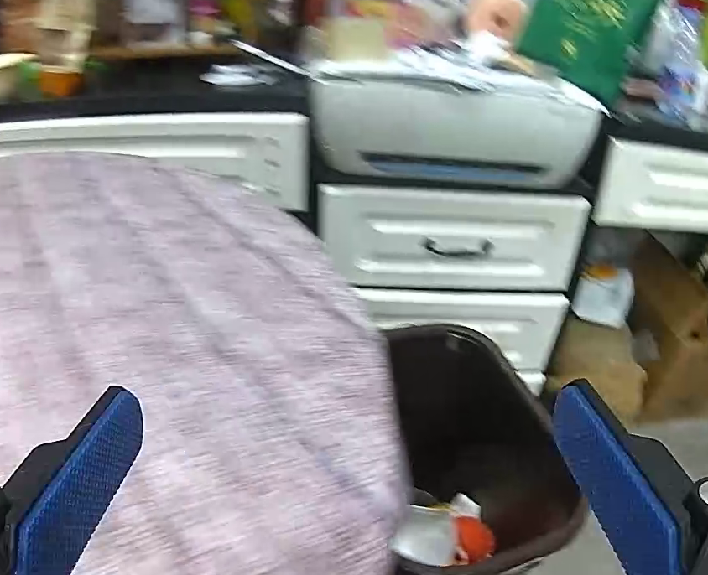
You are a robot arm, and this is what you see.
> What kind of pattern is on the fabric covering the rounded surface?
Faint, soft stripes
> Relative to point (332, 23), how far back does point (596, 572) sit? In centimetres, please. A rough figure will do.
14 cm
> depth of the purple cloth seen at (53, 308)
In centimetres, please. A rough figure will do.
31 cm
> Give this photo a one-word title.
Clutter
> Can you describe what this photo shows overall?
A cluttered indoor room is seen from a gripper with two blue pads at the bottom corners. A rounded surface covered in pale purplish fabric fills the left side, next to a dark open bin with a few items in it. Behind them are white drawers and a dark counter crowded with objects, including a large silver-grey machine that looks like a printer.
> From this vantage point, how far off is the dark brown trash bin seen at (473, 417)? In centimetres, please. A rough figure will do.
60 cm
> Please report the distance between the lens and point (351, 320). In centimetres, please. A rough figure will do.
32 cm
